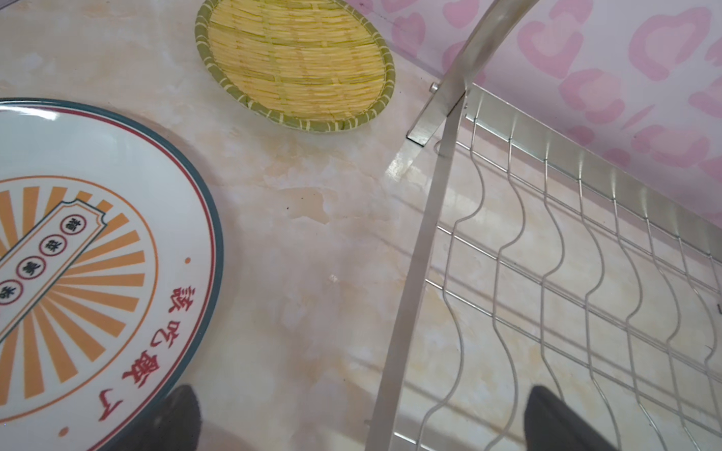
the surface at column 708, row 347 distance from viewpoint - 338 millimeters
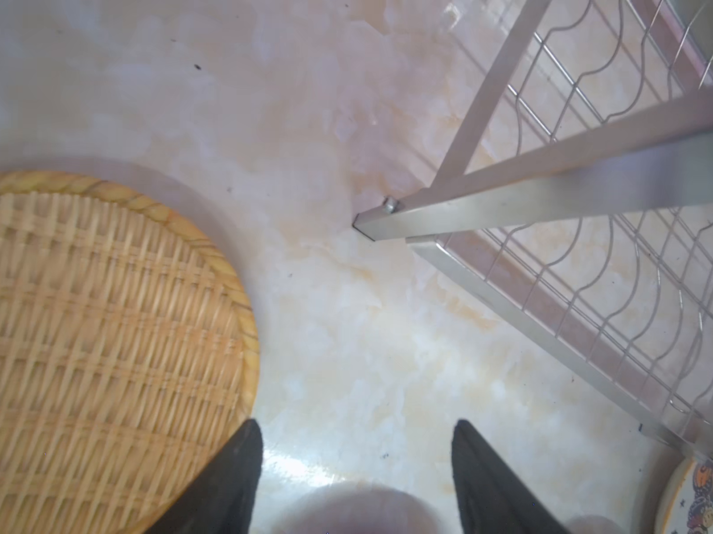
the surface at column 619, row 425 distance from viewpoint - 312 millimeters
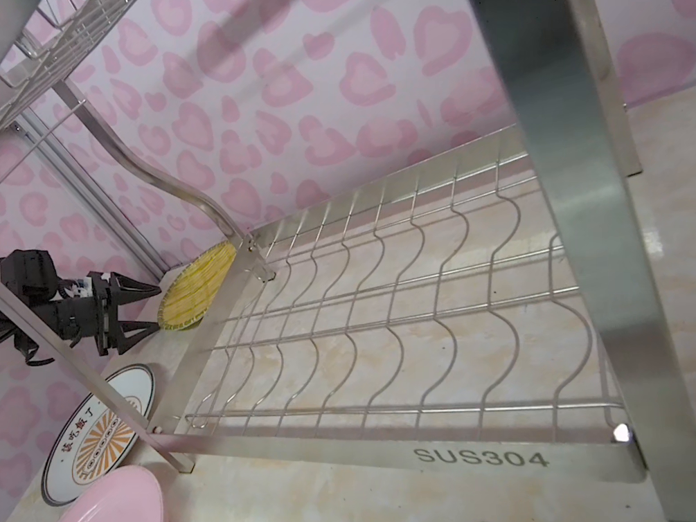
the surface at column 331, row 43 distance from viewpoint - 561 millimeters
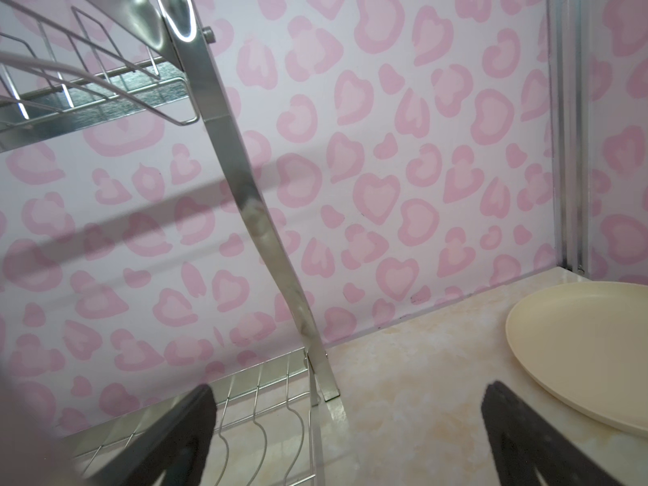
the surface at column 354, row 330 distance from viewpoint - 463 millimeters
